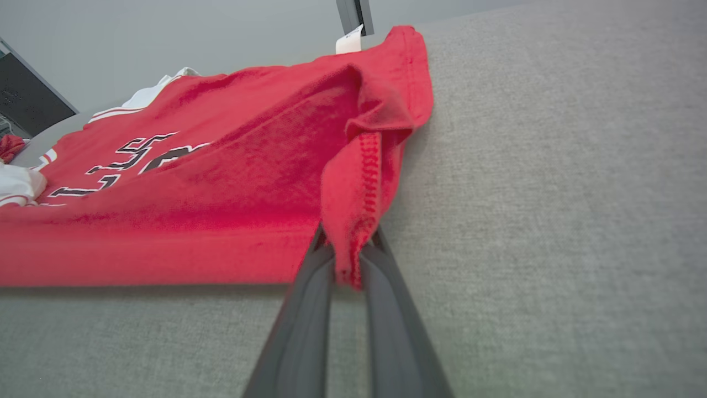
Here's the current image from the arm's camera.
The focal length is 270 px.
- From where the camera stands, is the point at (61, 170) or the point at (600, 121) closer?
(A) the point at (61, 170)
(B) the point at (600, 121)
- B
- How far is the point at (135, 114) beyond the point at (516, 324) as seen from the camera?
(A) 13.2 inches
(B) 7.5 inches
- B
- From the camera's point of view, which is nearer: the point at (434, 223) or the point at (198, 121)?
(A) the point at (198, 121)
(B) the point at (434, 223)
- B
- What's the depth of the point at (316, 20) in this frame?
(A) 89.0 inches
(B) 22.4 inches
(C) 177.2 inches
(D) 44.6 inches
- B
- How far is the point at (600, 121) to the point at (316, 20)?
(A) 38.0 inches
(B) 22.9 inches
(C) 62.8 inches
(D) 13.9 inches
- B
- Give the 3D distance separating the point at (516, 324) and the point at (135, 114).
(A) 28.5 inches
(B) 14.9 inches
(C) 54.5 inches
- B
